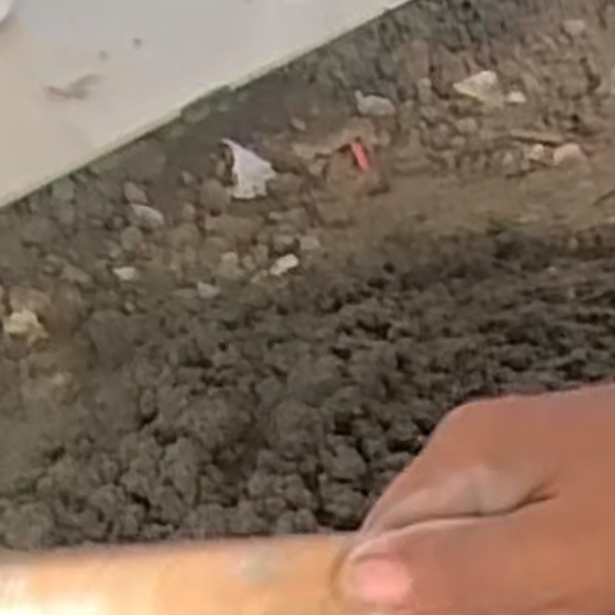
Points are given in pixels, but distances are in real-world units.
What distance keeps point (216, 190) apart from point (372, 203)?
0.11 m

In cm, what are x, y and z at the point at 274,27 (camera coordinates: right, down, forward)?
(-2.8, -24.1, 102.9)

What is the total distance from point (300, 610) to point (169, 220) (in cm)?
52.3

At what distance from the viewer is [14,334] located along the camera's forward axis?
2.358 ft

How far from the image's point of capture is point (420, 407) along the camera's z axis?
1.934ft

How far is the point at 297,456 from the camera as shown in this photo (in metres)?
0.56

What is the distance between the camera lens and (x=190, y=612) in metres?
0.30

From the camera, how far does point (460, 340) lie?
2.038 feet

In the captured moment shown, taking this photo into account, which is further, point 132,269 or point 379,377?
point 132,269

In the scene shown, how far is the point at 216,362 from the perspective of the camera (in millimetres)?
629

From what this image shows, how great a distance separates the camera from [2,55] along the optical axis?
3.187 feet

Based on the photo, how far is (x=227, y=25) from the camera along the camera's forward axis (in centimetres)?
101.8

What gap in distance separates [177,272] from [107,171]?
10.0cm

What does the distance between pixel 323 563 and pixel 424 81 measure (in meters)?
0.69

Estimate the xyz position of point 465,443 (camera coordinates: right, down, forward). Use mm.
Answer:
(44, 38, 328)

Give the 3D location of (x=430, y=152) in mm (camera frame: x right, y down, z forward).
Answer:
(88, -110, 854)

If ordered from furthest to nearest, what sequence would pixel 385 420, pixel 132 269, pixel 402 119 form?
1. pixel 402 119
2. pixel 132 269
3. pixel 385 420

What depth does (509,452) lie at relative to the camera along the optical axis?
0.32m

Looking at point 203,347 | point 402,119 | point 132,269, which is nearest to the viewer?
point 203,347

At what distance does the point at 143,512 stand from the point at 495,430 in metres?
0.28

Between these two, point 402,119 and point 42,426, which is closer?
point 42,426

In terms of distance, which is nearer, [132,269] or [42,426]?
[42,426]

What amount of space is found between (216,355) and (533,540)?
0.35 meters
